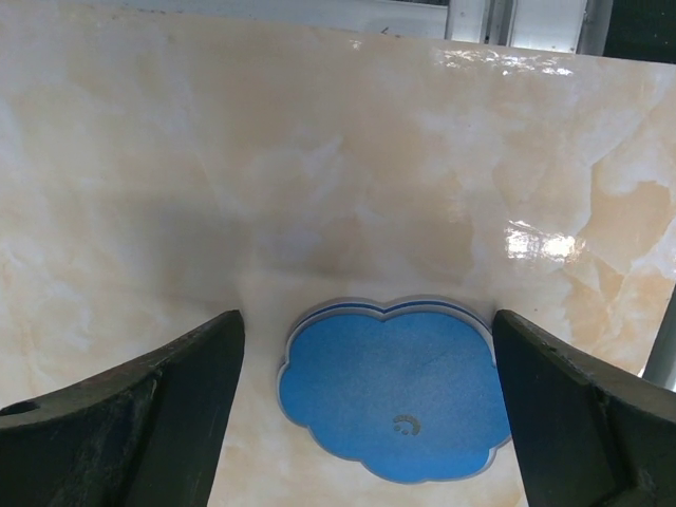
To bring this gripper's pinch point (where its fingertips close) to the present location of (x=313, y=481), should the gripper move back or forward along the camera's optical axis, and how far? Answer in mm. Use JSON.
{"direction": "forward", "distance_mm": 30}

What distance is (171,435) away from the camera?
0.098m

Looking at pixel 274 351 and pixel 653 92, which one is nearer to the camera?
pixel 653 92

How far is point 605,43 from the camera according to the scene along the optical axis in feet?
0.393

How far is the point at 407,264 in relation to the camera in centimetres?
14.3

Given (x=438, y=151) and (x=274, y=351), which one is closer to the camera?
(x=438, y=151)

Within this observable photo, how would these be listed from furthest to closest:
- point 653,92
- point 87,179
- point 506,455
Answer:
point 506,455 > point 87,179 > point 653,92

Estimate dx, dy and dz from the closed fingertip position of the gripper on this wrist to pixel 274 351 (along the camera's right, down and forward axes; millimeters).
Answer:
(-31, 12, 10)

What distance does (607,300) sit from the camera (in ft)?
0.463

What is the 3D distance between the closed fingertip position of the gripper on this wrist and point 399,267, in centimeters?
2.0

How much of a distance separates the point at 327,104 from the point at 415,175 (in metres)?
0.032

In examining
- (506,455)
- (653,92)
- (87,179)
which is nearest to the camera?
(653,92)

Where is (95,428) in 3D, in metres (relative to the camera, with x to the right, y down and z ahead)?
(-0.037, 0.027, 0.073)

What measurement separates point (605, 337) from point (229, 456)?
144 millimetres

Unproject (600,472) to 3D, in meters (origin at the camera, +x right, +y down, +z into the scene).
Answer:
(0.046, 0.038, 0.075)

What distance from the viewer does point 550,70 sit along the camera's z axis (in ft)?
0.392

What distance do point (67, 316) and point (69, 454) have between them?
107 millimetres

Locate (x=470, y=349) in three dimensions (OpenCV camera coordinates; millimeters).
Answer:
(45, 32, 150)

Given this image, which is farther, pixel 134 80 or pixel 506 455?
pixel 506 455

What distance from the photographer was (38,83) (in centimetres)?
13.4

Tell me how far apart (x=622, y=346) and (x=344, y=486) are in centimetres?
11.6

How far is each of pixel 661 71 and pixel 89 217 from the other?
17.2cm

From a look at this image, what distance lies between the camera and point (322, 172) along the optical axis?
5.32 inches

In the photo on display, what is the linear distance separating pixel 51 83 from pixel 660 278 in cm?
19.1

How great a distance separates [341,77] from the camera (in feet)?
0.412

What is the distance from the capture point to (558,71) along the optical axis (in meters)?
0.119

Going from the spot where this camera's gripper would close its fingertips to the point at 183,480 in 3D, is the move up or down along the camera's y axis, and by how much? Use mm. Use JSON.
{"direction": "down", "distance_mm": 29}
